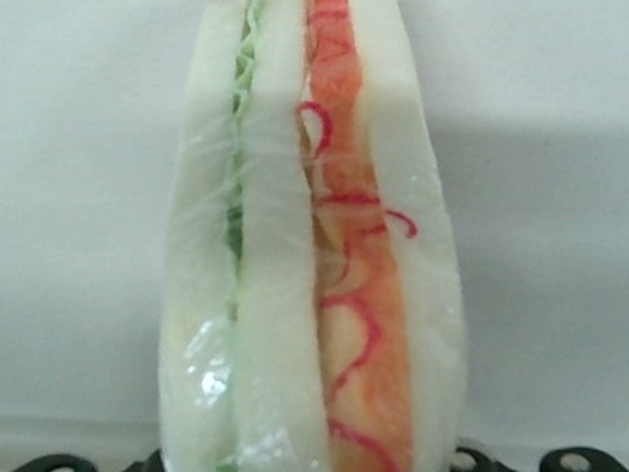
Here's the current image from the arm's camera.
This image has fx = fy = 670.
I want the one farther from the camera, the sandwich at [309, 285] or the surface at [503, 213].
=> the surface at [503, 213]
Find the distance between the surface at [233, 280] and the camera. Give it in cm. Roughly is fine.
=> 11 cm
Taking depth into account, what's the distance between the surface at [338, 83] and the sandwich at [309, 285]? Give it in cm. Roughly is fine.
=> 4 cm
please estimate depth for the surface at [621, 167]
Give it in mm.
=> 212 mm
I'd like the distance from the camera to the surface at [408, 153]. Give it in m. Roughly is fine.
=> 0.12 m
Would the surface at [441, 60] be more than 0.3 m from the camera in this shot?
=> no
